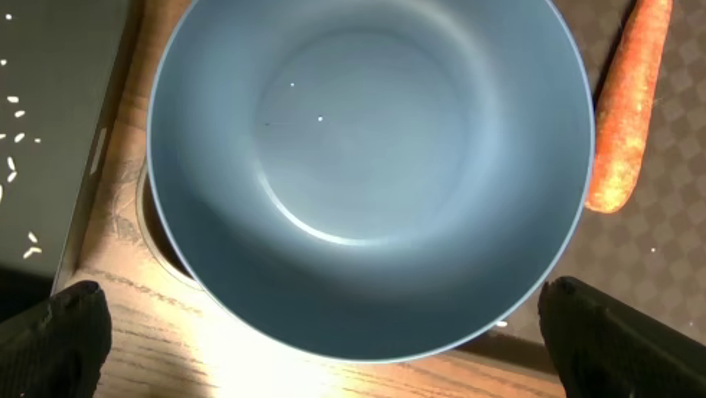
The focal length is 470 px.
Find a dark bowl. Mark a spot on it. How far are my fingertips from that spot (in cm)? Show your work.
Where the fingertips would meet: at (317, 305), depth ≈ 9.5 cm
Dark bowl: at (371, 118), depth ≈ 25.2 cm
Ahead = object depth - fingertip depth = 25.2 - 9.5 = 15.7 cm
Right of the fingertips ≈ 2.7 cm
Down from the fingertips ≈ -4.5 cm
Straight-line distance = sqrt(ahead^2 + right^2 + down^2) = sqrt(15.7^2 + 2.7^2 + (-4.5)^2) = 16.6 cm
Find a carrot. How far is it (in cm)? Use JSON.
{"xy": [627, 97], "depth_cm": 24.4}
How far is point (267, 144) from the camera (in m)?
0.246
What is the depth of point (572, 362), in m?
0.086
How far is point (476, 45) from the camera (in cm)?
24.3
